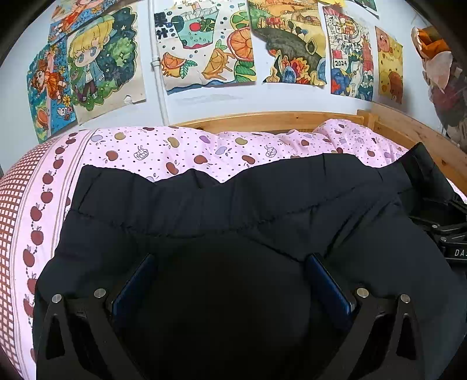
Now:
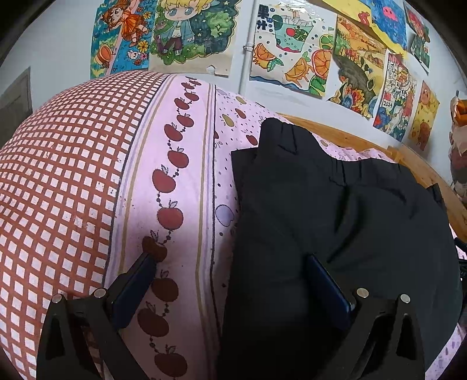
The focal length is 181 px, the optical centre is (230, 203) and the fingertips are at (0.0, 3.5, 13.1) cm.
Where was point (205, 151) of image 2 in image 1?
[56, 225]
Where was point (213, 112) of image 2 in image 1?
[72, 173]
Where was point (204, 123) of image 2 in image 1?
[60, 192]
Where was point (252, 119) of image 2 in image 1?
[125, 156]
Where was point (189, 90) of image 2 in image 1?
[58, 156]
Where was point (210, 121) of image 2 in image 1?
[65, 187]
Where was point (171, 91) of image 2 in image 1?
[43, 166]
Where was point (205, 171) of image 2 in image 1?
[54, 245]
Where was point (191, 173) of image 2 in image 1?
[44, 249]
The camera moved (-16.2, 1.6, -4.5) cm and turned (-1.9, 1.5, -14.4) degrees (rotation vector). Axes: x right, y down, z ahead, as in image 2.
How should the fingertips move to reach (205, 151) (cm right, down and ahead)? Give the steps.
In image 1: (56, 225)
Lens distortion: too large to triangulate
Depth by eye ~ 15.8 cm
Right of the camera ~ -2.2 cm
Down from the camera ~ -4.7 cm
Offset = (right, down, depth) - fingertips = (-2.2, -4.7, 15.8) - (0.0, 3.5, 13.1) = (-2.2, -8.2, 2.7) cm
Between the fingers? no
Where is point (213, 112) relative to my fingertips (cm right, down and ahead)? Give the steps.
In image 1: (72, 173)
Lens distortion: too large to triangulate
Depth by eye ~ 19.7 cm
Right of the camera ~ -2.1 cm
Down from the camera ~ -10.9 cm
Offset = (right, down, depth) - fingertips = (-2.1, -10.9, 19.7) - (0.0, 3.5, 13.1) = (-2.1, -14.4, 6.6) cm
Between the fingers? no
